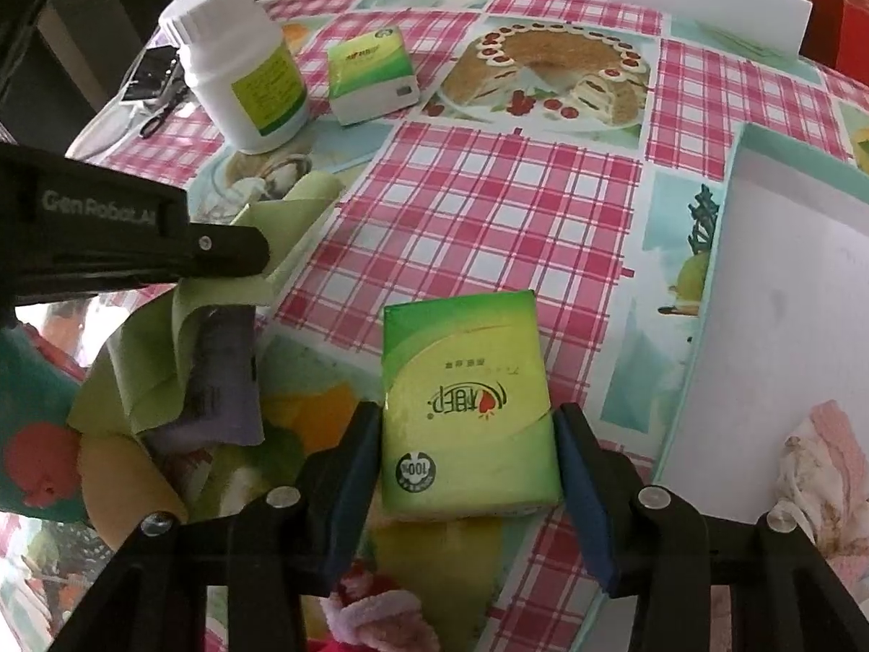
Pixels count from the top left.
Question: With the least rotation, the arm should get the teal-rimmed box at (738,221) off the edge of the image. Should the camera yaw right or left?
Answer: Left.

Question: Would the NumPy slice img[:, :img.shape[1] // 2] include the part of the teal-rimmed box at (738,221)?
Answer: No.

